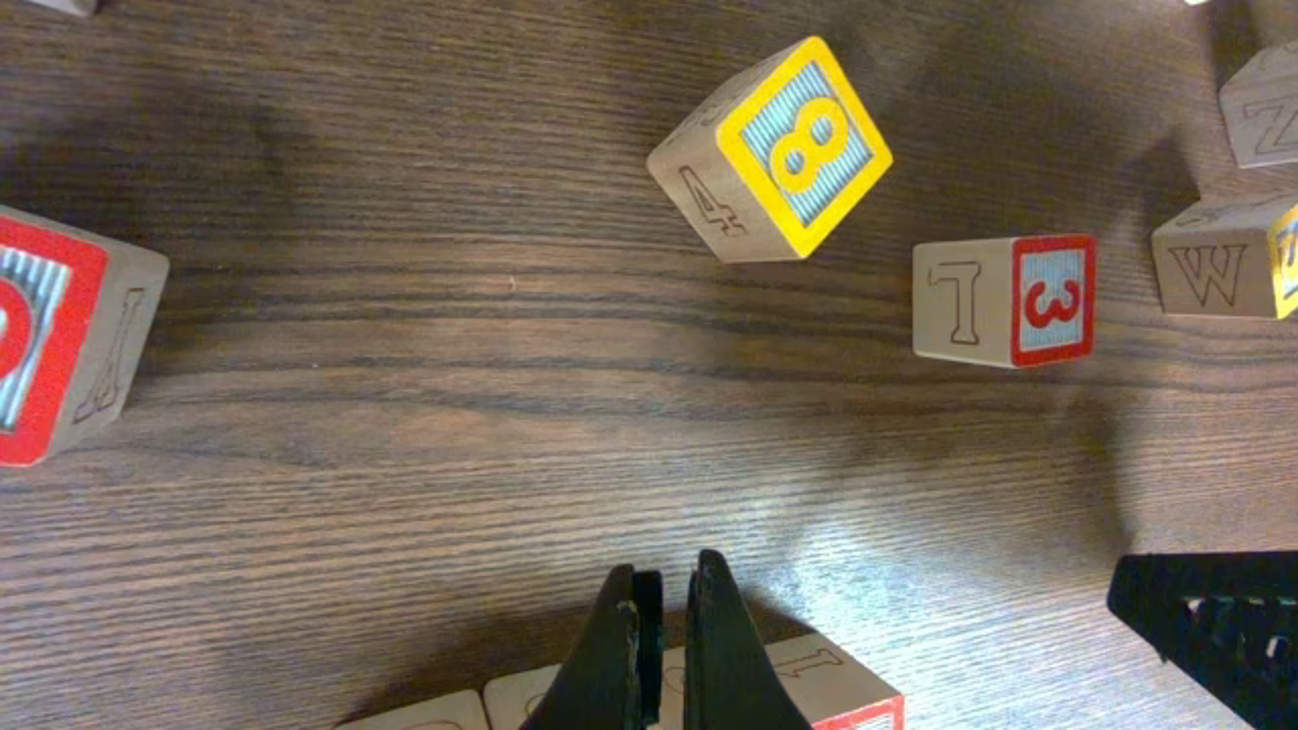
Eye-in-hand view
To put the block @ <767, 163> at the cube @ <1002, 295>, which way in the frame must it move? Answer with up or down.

Down.

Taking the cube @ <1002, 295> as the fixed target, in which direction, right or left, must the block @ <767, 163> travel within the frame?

Right.

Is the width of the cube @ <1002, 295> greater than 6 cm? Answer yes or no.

No.

